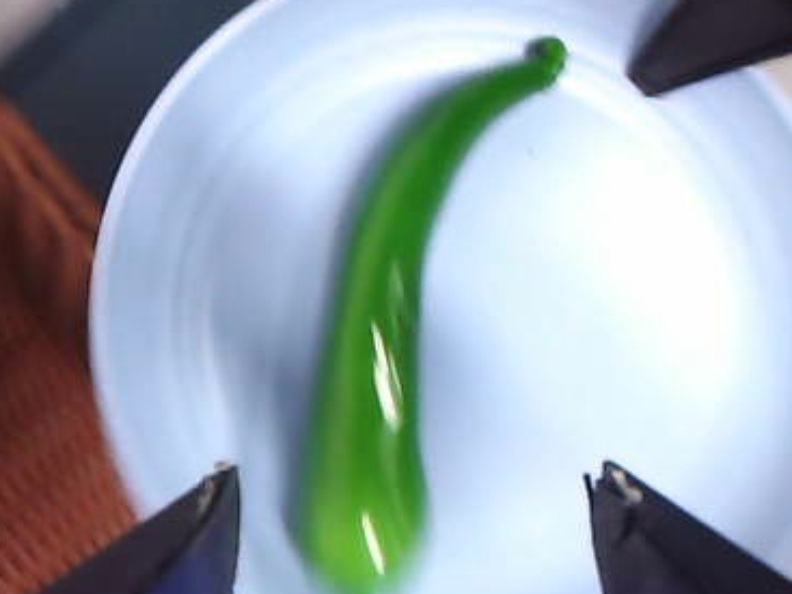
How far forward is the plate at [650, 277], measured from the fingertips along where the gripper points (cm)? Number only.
16.6

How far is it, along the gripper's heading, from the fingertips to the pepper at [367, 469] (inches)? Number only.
4.3

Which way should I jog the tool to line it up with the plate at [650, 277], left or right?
right

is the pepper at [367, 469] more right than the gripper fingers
no

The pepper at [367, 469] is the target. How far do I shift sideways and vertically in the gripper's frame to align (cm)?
left 1.4, down 5.4

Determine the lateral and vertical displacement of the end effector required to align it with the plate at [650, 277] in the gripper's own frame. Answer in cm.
right 6.7, down 2.3

